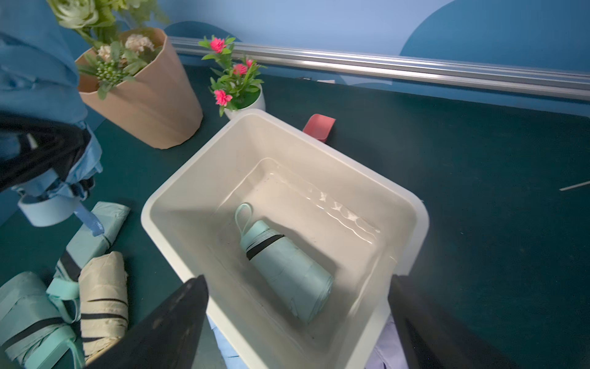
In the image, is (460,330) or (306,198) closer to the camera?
(460,330)

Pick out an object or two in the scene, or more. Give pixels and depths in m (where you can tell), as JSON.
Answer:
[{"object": "mint umbrella", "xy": [283, 265], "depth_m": 0.318}, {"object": "blue umbrella", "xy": [32, 74]}]

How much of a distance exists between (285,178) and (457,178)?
1.060 ft

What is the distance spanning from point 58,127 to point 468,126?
62.5cm

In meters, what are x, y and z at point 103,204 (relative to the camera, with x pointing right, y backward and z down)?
(-0.402, -0.433, 0.057)

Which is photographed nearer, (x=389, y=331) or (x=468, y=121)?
(x=389, y=331)

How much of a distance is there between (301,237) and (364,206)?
13.0 centimetres

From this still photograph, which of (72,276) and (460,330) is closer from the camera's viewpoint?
(460,330)

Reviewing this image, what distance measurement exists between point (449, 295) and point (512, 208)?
18.6cm

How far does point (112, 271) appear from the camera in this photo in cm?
35.9

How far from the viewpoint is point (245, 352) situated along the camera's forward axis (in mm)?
174

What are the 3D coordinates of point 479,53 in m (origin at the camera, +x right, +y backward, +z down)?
(0.364, -0.404, -0.224)

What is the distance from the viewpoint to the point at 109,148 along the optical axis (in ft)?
1.81

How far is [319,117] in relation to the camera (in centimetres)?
49.3

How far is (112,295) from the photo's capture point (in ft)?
1.11

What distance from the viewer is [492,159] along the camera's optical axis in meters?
0.39

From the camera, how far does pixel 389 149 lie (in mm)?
434

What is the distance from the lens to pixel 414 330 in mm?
78
